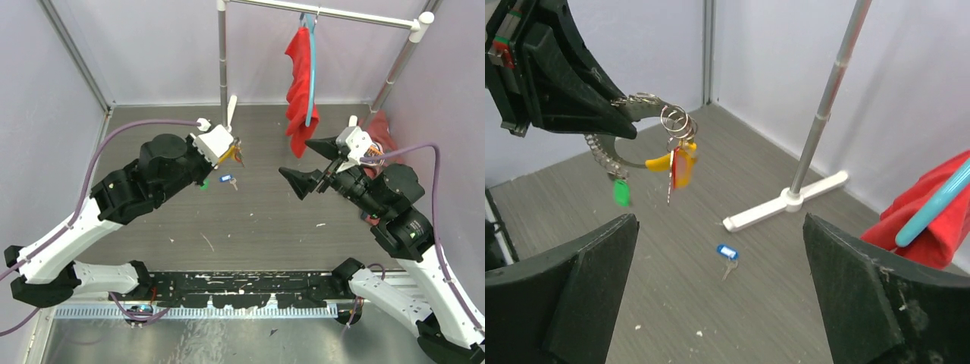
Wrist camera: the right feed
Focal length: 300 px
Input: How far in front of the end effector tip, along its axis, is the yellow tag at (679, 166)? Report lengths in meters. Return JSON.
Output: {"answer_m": 0.119}
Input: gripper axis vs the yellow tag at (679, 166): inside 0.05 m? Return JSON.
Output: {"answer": false}
